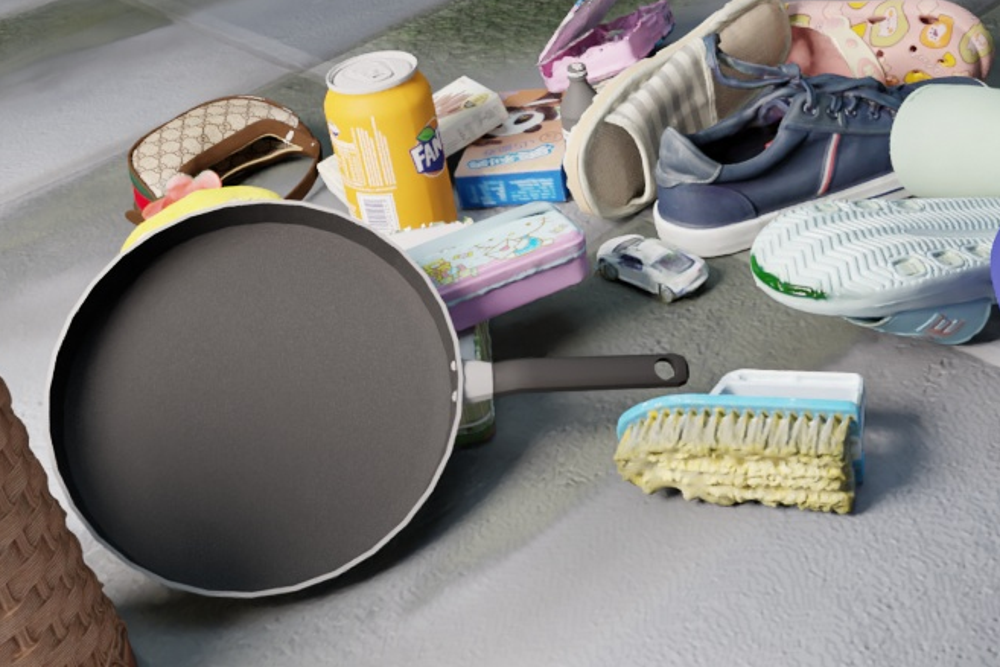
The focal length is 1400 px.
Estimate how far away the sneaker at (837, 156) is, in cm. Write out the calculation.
Edge pixels: (657, 233), (982, 84)
Real span across the view ≈ 26.4 cm
Apparent span = √((982 - 657)² + (233 - 84)²) = 358 px
Distance from the camera = focal length × real span / apparent span = 1400 × 26.4 / 358 = 103.2 cm
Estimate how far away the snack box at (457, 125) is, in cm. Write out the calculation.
Edge pixels: (330, 192), (496, 92)
Real span across the view ≈ 15.9 cm
Apparent span = √((496 - 330)² + (192 - 92)²) = 194 px
Distance from the camera = focal length × real span / apparent span = 1400 × 15.9 / 194 = 114.7 cm
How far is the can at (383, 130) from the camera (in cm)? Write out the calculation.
Edge pixels: (367, 53), (405, 228)
Real span across the view ≈ 13.4 cm
Apparent span = √((405 - 367)² + (228 - 53)²) = 179 px
Distance from the camera = focal length × real span / apparent span = 1400 × 13.4 / 179 = 104.8 cm
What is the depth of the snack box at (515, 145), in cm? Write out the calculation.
Edge pixels: (512, 94), (512, 206)
Real span across the view ≈ 9.3 cm
Apparent span = 206 - 94 = 112 px
Distance from the camera = focal length × real span / apparent span = 1400 × 9.3 / 112 = 116.3 cm
